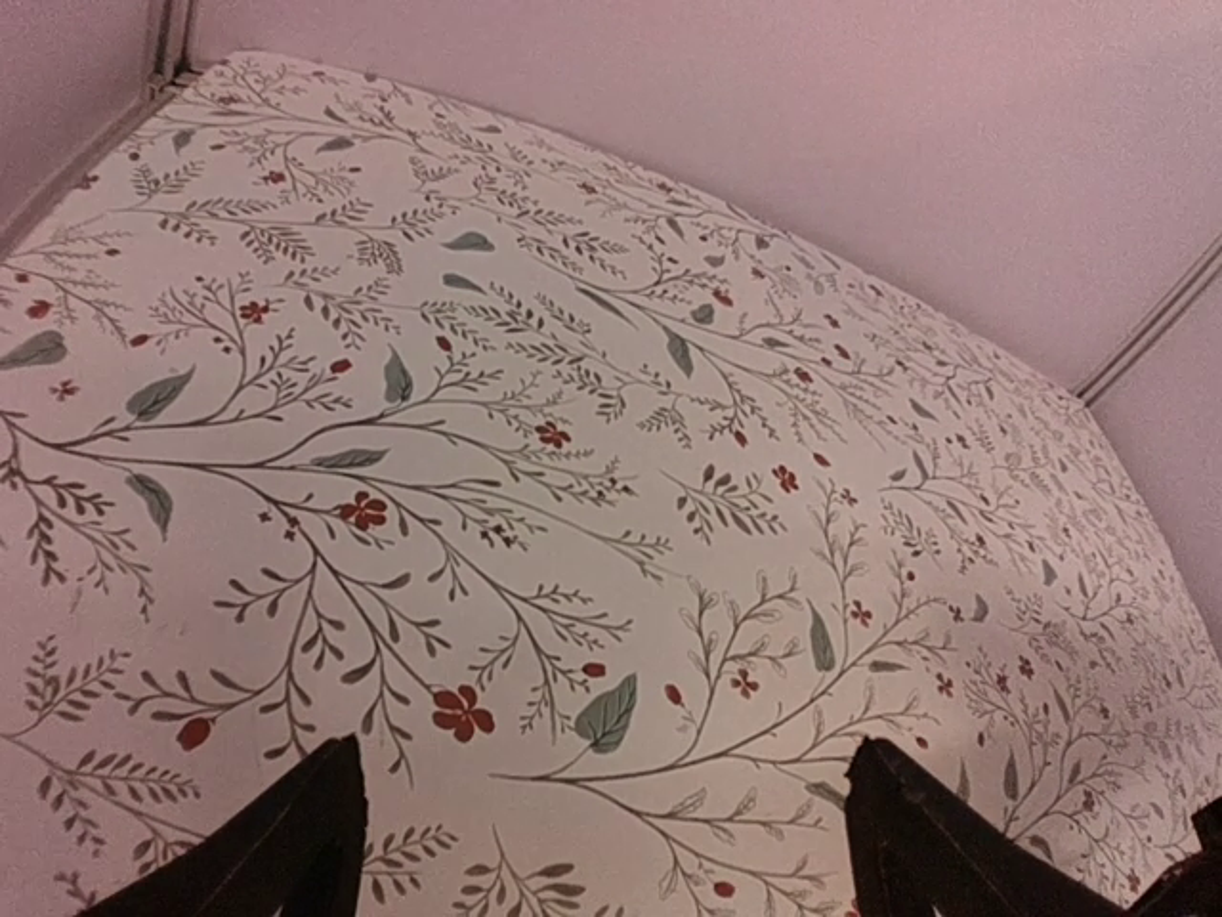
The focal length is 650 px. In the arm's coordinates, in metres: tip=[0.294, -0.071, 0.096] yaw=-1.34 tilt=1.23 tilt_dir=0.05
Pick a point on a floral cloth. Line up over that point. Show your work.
Floral cloth: at (434, 434)
Where the gripper would land: (462, 842)
Offset right in the image ≈ -0.029 m
Offset up in the image ≈ 0.145 m
Image right, in the arm's axes = (cos(yaw), sin(yaw)) = (cos(-1.34), sin(-1.34)) = (0.229, -0.973)
Image up, in the arm's axes = (-sin(yaw), cos(yaw)) = (0.973, 0.229)
Move = offset right × image right + offset up × image up = -0.029 × (0.229, -0.973) + 0.145 × (0.973, 0.229) = (0.134, 0.061) m
Target = tip + move = (0.294, -0.071) + (0.134, 0.061) = (0.428, -0.010) m
Distance to move = √(0.134² + 0.061²) = 0.147 m
Lined up to begin with (within 0.02 m)? 0.147 ≥ 0.02, so no
